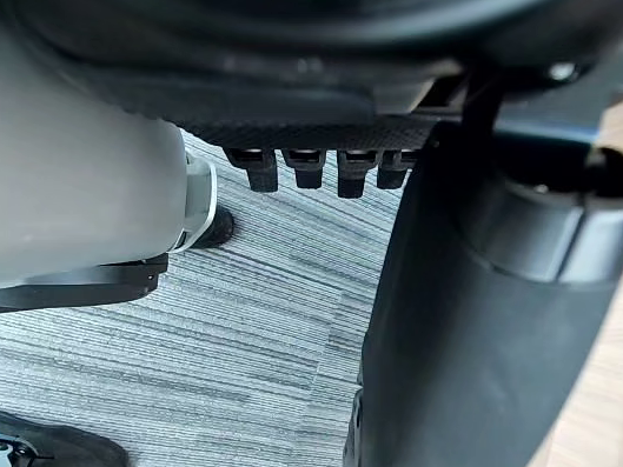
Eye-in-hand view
In camera coordinates, the spot at pixel (214, 411) has a depth of 51 centimeters.
A string stretched from the spot at pixel (214, 411) to the spot at pixel (216, 345) would measure 10 centimeters.
A string stretched from the spot at pixel (336, 397) to the spot at pixel (279, 314) would measure 17 centimeters.
From the lens, the spot at pixel (279, 314) is about 55 centimeters away.
The spot at pixel (336, 397) lies at roughly 57 centimeters from the camera.
From the viewpoint of this photo, the spot at pixel (591, 374) is 55 centimeters away.
